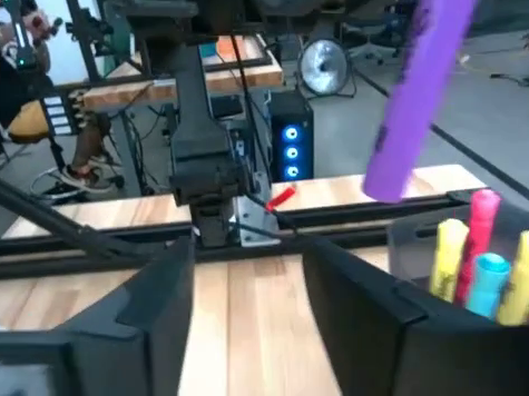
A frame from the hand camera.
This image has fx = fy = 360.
- Relative to the gripper, how far over to the left or right is the purple marker in inches?
= right by 2.8
- Tell me the along-axis distance from the gripper's tips to the purple marker. Give it in inches. Just the number.
= 1.9
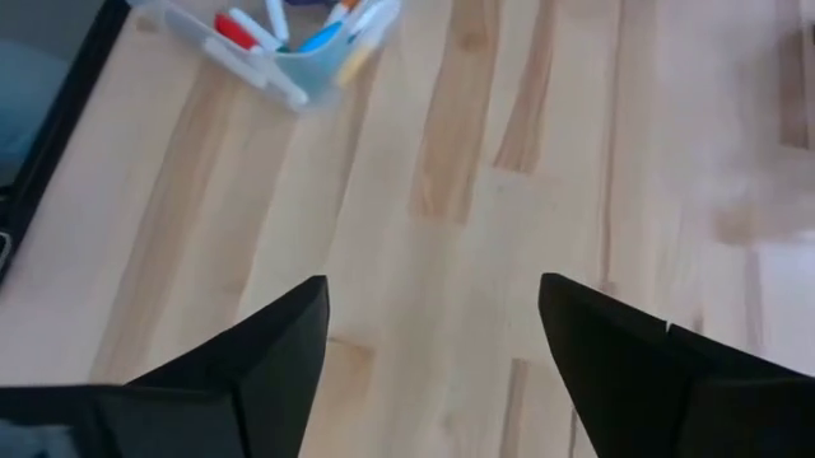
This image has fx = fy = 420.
- Relative to the gripper, how far over to the left or right is the marker at (270, 43) in inches?
= left by 4.2
- Tell me the along-axis distance from the gripper's tips to the marker at (270, 43). Give it in inches. Just the number.
= 8.7
